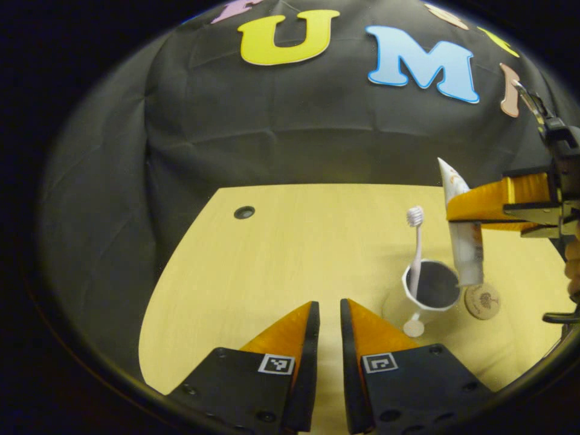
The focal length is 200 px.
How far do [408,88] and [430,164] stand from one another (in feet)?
0.991

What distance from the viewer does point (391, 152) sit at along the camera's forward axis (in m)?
0.506

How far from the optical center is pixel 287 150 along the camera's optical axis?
58.3 centimetres

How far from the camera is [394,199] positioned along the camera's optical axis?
473 millimetres

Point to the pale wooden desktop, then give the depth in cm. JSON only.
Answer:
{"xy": [274, 266], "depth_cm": 34.3}

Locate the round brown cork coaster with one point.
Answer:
[482, 301]

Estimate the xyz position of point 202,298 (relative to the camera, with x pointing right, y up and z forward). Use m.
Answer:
(-0.165, -0.163, 0.293)

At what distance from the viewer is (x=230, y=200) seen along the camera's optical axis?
0.553 m

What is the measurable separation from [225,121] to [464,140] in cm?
83.0

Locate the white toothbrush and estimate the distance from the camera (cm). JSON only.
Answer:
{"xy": [416, 270], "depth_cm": 17.9}

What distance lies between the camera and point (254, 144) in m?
0.591

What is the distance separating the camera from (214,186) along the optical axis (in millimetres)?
715

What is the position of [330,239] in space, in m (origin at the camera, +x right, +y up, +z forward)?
(0.081, -0.051, 0.382)

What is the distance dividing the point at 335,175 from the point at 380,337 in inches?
22.61

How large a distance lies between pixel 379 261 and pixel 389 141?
42.6 centimetres

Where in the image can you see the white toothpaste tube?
(462, 229)

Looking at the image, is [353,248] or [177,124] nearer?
[353,248]

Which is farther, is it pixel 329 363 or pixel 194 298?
pixel 194 298

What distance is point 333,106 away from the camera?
0.469 meters

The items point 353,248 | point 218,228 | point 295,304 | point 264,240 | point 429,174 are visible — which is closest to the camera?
point 295,304

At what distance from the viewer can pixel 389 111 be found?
432 millimetres
